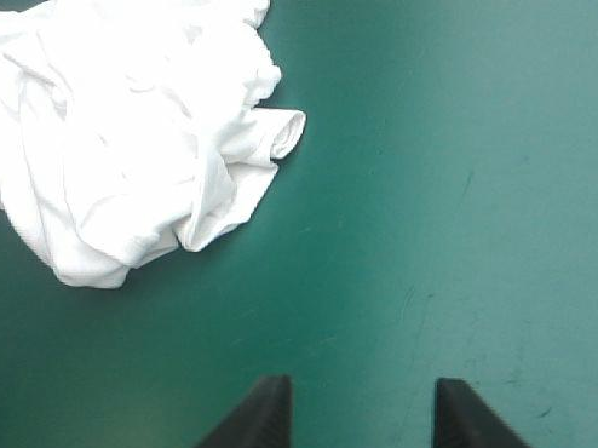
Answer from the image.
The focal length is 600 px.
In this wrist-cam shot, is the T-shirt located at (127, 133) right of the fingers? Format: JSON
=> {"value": false}
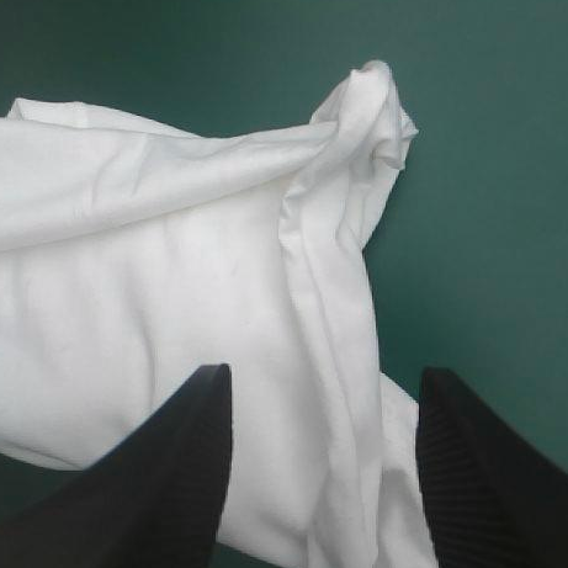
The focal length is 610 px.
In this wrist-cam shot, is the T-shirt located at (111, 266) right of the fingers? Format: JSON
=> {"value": false}
